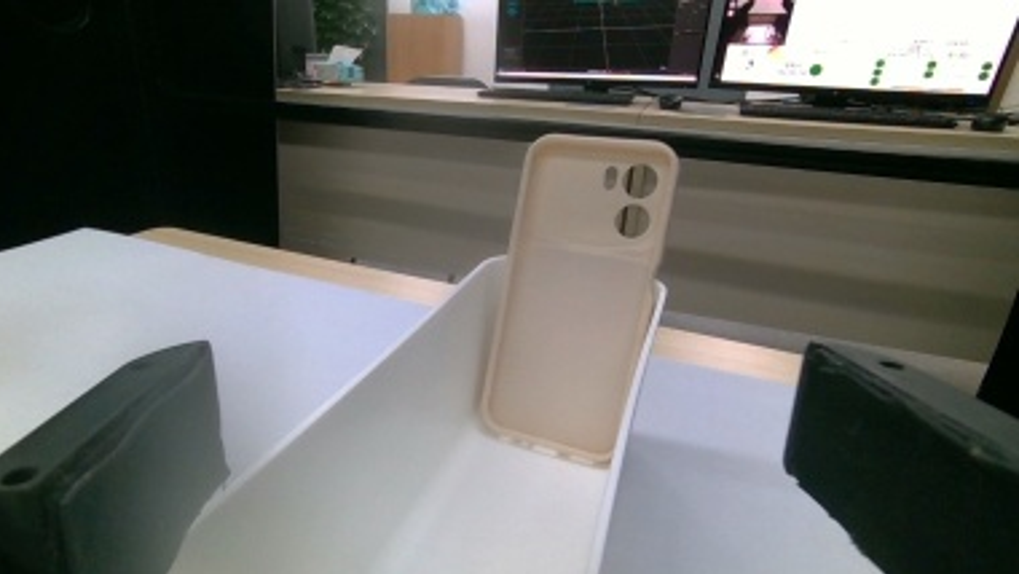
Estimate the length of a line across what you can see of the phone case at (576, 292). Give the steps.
Actual size ≈ 17.0 cm
Edge pixels: (547, 449), (606, 141)
Apparent size = √((606 - 547)² + (449 - 141)²) = 314 px
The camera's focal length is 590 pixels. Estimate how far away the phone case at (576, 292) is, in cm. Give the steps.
Distance from the camera = focal length · actual size / apparent size = 590 · 17.0 / 314 = 31.9 cm
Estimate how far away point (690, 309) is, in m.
1.509
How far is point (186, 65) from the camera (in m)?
1.431
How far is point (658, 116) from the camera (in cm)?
135.0
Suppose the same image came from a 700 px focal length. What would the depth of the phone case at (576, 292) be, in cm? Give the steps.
Distance from the camera = focal length · actual size / apparent size = 700 · 17.0 / 314 = 37.9 cm
